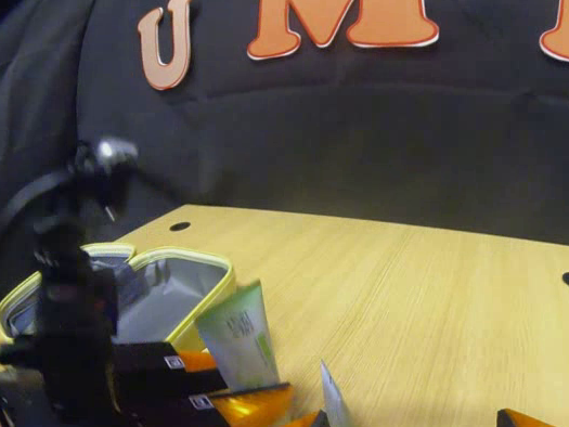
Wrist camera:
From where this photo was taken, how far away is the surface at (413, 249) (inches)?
Its depth is about 22.4 in.
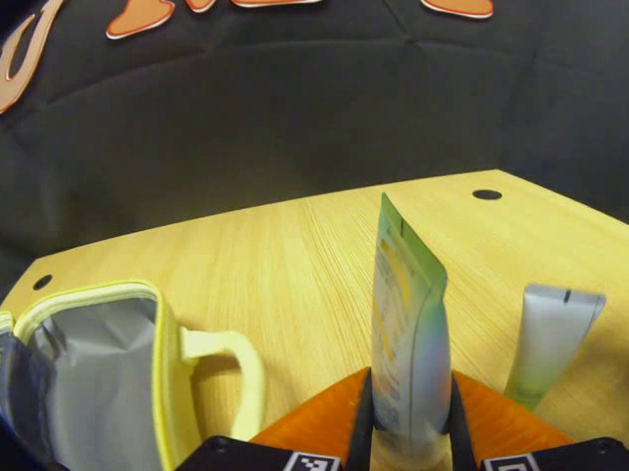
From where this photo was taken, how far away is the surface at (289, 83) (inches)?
Its depth is about 11.9 in.
